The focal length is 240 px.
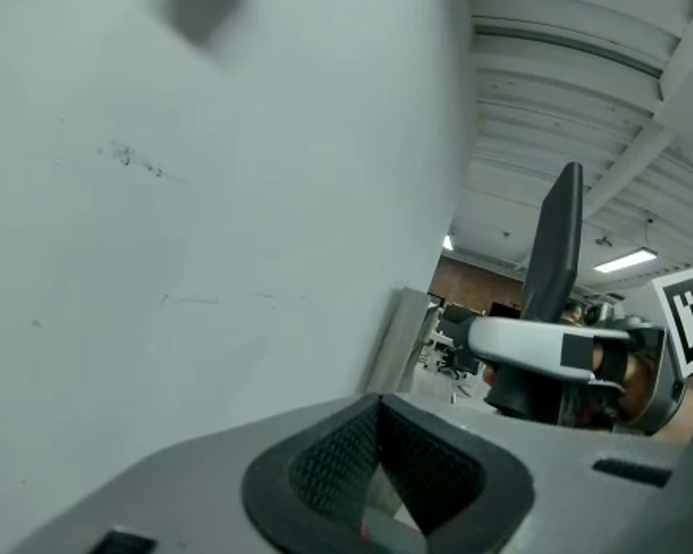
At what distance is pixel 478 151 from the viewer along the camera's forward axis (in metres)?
2.15

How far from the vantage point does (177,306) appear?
0.30 m

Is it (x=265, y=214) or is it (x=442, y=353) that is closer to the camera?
(x=265, y=214)

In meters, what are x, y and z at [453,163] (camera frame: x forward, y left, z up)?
(1.354, -0.666, 0.738)

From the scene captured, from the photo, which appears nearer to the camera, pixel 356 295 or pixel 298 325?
pixel 298 325

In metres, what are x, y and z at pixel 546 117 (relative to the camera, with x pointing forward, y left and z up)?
(1.283, -1.519, 1.289)

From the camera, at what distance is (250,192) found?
35.1 centimetres

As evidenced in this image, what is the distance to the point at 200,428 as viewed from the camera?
1.230 ft

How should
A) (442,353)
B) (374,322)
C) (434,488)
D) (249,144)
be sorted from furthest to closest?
(442,353) > (374,322) > (249,144) > (434,488)

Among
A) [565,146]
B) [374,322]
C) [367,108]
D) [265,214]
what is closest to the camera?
[265,214]

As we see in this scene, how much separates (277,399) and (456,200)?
6.190ft

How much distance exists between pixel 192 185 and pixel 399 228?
0.76 meters

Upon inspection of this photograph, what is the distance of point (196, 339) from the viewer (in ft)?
1.12

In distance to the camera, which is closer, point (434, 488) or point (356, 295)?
point (434, 488)

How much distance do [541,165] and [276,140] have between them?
2698 millimetres

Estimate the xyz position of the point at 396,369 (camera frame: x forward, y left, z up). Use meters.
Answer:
(1.033, -0.222, -0.427)

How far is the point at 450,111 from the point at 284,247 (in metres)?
1.16

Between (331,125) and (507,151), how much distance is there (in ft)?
7.88

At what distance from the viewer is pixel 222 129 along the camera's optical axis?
10.84 inches

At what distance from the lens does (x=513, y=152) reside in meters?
1.89

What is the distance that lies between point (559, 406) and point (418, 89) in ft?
3.01

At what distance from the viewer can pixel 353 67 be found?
41.0 cm

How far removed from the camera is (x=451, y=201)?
164.6 cm
